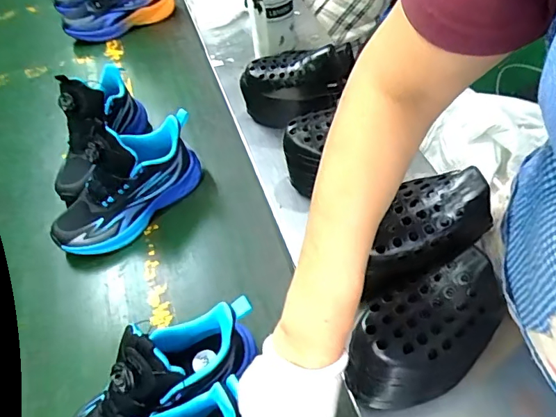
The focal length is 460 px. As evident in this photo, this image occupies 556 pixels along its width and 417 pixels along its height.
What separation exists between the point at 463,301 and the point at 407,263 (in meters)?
0.059

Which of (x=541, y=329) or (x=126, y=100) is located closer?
(x=541, y=329)

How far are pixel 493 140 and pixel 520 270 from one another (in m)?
0.697

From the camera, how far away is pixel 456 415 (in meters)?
0.461

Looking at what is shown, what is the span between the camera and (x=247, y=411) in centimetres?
38.3

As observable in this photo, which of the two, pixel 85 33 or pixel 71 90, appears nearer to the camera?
pixel 71 90

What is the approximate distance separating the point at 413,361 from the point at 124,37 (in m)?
0.980

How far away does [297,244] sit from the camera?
63.9 cm

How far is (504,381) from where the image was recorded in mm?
493

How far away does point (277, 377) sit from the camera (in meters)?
0.376

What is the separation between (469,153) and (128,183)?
735 millimetres

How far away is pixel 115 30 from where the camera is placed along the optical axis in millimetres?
1095

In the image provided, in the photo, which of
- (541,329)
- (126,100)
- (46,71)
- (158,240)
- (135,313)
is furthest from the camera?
(46,71)

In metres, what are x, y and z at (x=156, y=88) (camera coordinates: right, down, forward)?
(-0.280, -0.276, 1.068)

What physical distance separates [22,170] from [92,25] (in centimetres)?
45.8

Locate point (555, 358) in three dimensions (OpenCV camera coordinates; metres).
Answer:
(0.203, 0.110, 0.339)

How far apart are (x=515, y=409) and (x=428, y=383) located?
0.105 metres

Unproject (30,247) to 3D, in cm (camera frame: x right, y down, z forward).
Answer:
(-36.7, 5.8, 68.7)

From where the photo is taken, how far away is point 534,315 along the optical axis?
0.353m

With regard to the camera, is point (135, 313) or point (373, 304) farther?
point (135, 313)

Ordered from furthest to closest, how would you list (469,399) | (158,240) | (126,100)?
(126,100) > (158,240) > (469,399)

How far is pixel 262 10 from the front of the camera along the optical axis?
2.494 feet

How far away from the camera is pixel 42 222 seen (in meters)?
0.706
